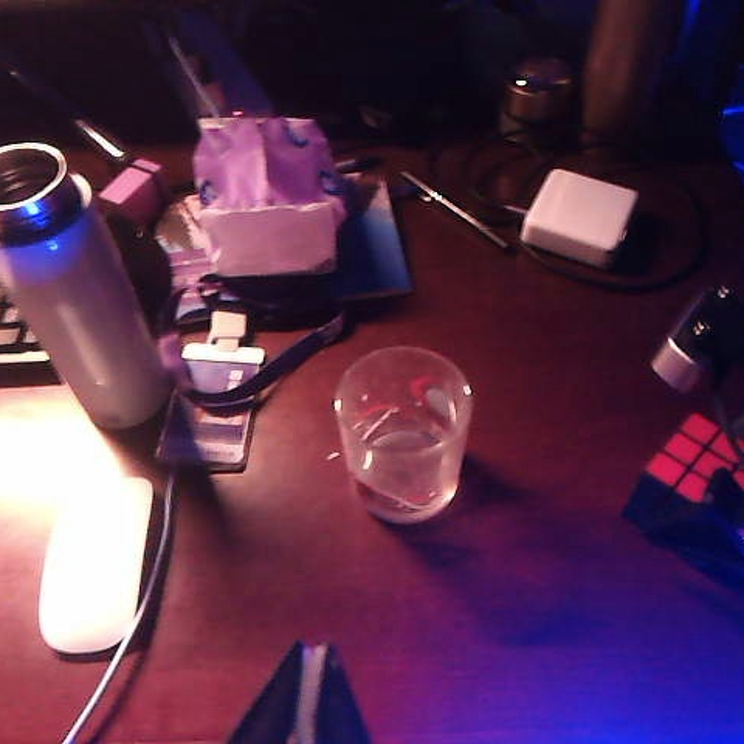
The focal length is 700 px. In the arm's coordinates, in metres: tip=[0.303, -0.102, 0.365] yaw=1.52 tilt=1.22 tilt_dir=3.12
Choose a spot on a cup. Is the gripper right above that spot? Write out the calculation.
Cup: at (402, 433)
Where the gripper would land: below the picture
Error right in the picture ~ 0.000 m
Error up in the picture ~ 0.249 m
Picture right, in the arm's axes = (cos(yaw), sin(yaw)) = (cos(1.52), sin(1.52)) = (0.051, 0.999)
Picture up, in the arm's axes = (-sin(yaw), cos(yaw)) = (-0.999, 0.051)
Move = error right * picture right + error up * picture up = 0.000 * (0.051, 0.999) + 0.249 * (-0.999, 0.051) = (-0.249, 0.013) m
New position = tip + move = (0.303, -0.102) + (-0.249, 0.013) = (0.054, -0.089) m
Length of the move = sqrt((-0.249)**2 + 0.013**2) = 0.249 m
Lined up (within 0.02 m)? 0.249 >= 0.02, so no
